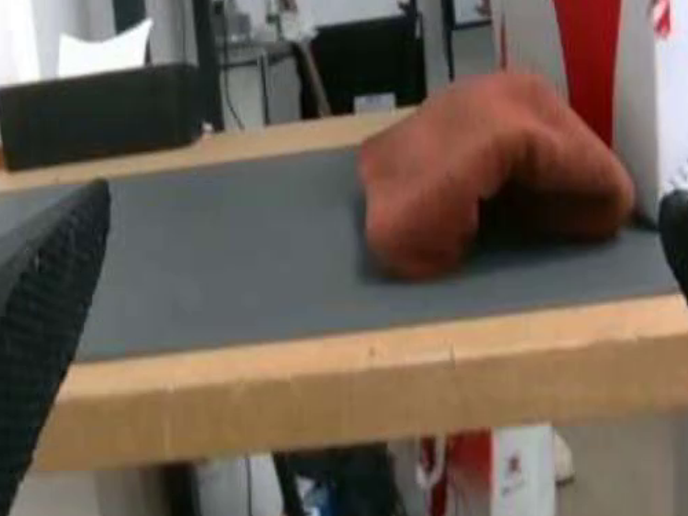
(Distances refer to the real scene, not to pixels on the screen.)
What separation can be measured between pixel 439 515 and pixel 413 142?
1.156 meters

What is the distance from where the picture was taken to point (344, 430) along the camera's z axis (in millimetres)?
247

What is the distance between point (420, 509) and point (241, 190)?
3.471 ft

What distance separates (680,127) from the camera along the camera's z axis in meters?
0.308

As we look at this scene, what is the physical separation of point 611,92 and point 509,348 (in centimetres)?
15.6

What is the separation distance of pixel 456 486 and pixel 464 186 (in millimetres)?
1116

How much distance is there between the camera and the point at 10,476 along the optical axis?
8.8 cm

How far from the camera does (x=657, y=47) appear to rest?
11.90 inches

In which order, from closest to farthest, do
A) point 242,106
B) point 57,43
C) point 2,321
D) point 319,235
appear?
point 2,321 < point 319,235 < point 57,43 < point 242,106

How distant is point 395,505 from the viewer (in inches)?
59.75

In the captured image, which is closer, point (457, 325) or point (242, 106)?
point (457, 325)

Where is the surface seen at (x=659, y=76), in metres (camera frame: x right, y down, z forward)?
(0.145, -0.063, 0.304)

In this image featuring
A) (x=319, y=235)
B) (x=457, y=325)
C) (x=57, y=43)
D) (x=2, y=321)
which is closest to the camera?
(x=2, y=321)

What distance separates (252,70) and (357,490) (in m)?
0.973

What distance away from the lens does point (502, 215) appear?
1.158 ft

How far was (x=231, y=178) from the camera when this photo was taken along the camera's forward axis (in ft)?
1.936

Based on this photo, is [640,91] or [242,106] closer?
[640,91]

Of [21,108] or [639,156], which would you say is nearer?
[639,156]

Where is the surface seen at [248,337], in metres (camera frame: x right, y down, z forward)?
(-0.039, 0.024, 0.276)

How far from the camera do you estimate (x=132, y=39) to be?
87.0 centimetres

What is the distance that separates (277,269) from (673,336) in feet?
0.618

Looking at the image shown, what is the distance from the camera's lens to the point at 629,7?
0.317 meters

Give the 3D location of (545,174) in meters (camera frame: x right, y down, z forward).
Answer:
(0.094, -0.030, 0.311)
